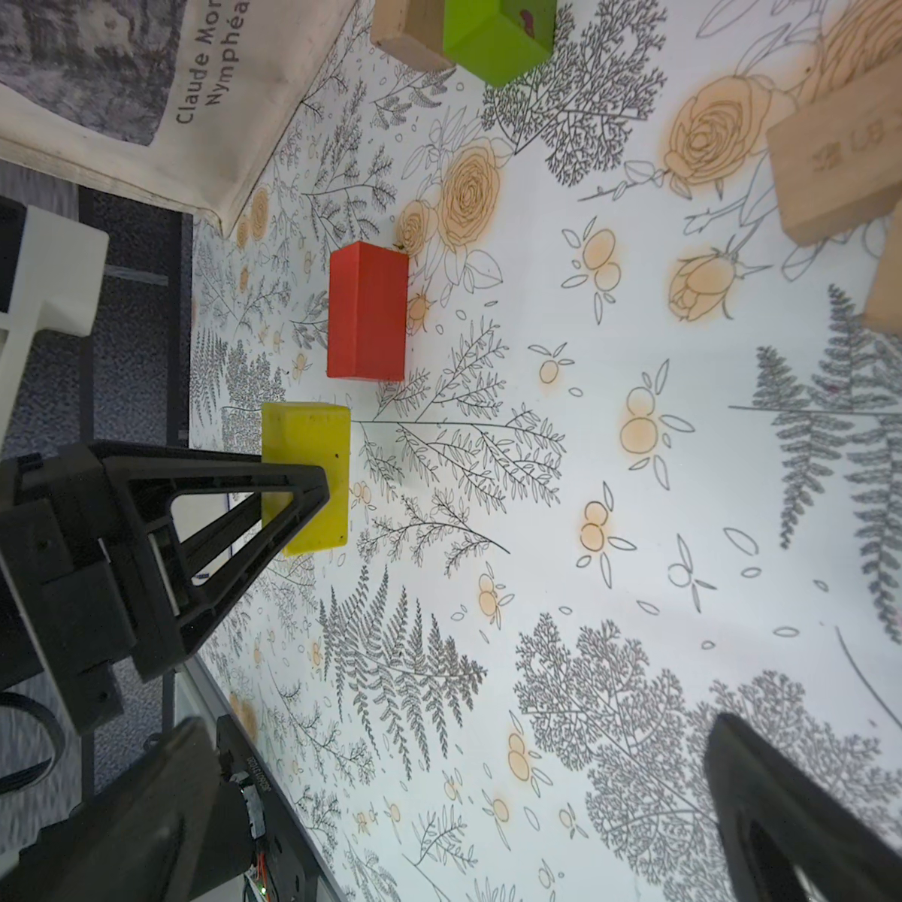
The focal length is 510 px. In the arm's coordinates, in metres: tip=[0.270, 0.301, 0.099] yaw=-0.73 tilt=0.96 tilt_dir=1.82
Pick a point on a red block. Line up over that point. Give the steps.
Red block: at (367, 270)
Spot straight below the gripper: (681, 638)
Error right in the image ≈ -0.138 m
Error up in the image ≈ 0.133 m
Image right, in the arm's axes = (cos(yaw), sin(yaw)) = (cos(-0.73), sin(-0.73)) = (0.745, -0.667)
Image up, in the arm's axes = (-sin(yaw), cos(yaw)) = (0.667, 0.745)
Move = error right × image right + error up × image up = -0.138 × (0.745, -0.667) + 0.133 × (0.667, 0.745) = (-0.014, 0.191) m
New position = tip + move = (0.270, 0.301) + (-0.014, 0.191) = (0.256, 0.492) m
Distance to move = √((-0.014)² + 0.191²) = 0.192 m
Lined up before the move (within 0.02 m)? 0.192 ≥ 0.02, so no
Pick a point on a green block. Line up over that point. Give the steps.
Green block: at (498, 35)
Spot straight below the gripper: (681, 638)
Error right in the image ≈ -0.055 m
Error up in the image ≈ 0.191 m
Image right, in the arm's axes = (cos(yaw), sin(yaw)) = (cos(-0.73), sin(-0.73)) = (0.745, -0.667)
Image up, in the arm's axes = (-sin(yaw), cos(yaw)) = (0.667, 0.745)
Move = error right × image right + error up × image up = -0.055 × (0.745, -0.667) + 0.191 × (0.667, 0.745) = (0.086, 0.179) m
New position = tip + move = (0.270, 0.301) + (0.086, 0.179) = (0.356, 0.480) m
Distance to move = √(0.086² + 0.179²) = 0.199 m
Lined up before the move (within 0.02 m)? 0.199 ≥ 0.02, so no
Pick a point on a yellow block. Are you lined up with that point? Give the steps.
Yellow block: at (303, 430)
Spot straight below the gripper: (681, 638)
Error right in the image ≈ -0.126 m
Error up in the image ≈ 0.061 m
Image right, in the arm's axes = (cos(yaw), sin(yaw)) = (cos(-0.73), sin(-0.73)) = (0.745, -0.667)
Image up, in the arm's axes = (-sin(yaw), cos(yaw)) = (0.667, 0.745)
Move = error right × image right + error up × image up = -0.126 × (0.745, -0.667) + 0.061 × (0.667, 0.745) = (-0.053, 0.129) m
New position = tip + move = (0.270, 0.301) + (-0.053, 0.129) = (0.217, 0.430) m
Distance to move = √((-0.053)² + 0.129²) = 0.139 m
Lined up (within 0.02 m)? 0.139 ≥ 0.02, so no
